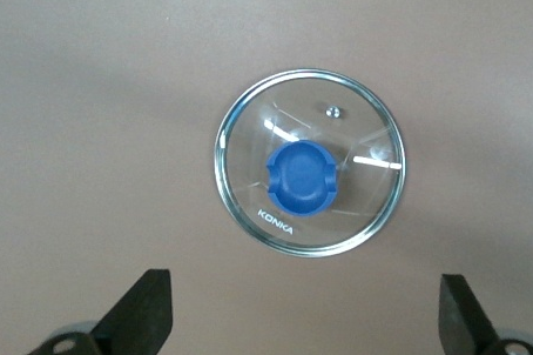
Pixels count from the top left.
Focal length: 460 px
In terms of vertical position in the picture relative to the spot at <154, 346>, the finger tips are further up.
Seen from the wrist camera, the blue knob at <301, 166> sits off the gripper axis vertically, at 14 mm up.
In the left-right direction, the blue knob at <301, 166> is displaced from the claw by 17 mm to the left.
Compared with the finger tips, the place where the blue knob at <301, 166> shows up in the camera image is higher.
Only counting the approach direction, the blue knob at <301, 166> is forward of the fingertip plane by 199 mm.
